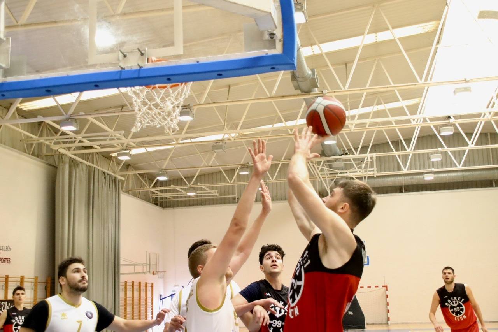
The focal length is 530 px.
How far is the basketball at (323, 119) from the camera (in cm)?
398.8
